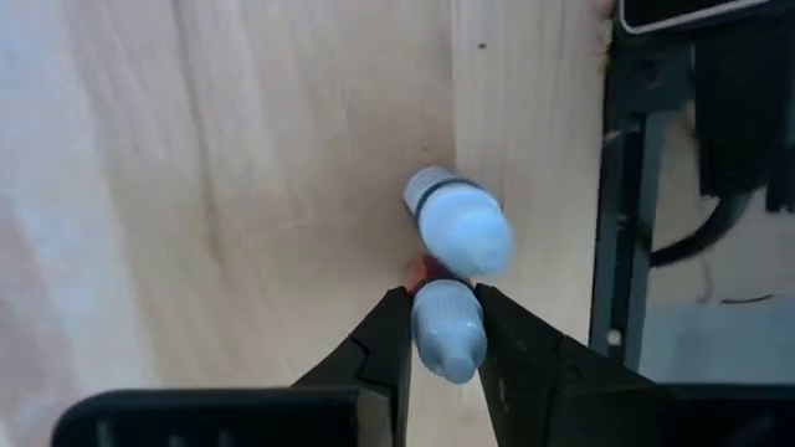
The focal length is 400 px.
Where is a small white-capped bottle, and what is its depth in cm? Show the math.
Location: (462, 222)
Edges: (423, 241), (496, 202)
Size in pixels = √((496 - 423)² + (241 - 202)²) = 83 px
Physical size ≈ 1.6 cm
Distance from the camera = focal length × physical size / size in pixels = 400 × 1.6 / 83 = 7.7 cm
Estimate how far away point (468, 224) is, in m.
0.074
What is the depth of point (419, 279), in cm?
10.6
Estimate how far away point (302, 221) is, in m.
0.113
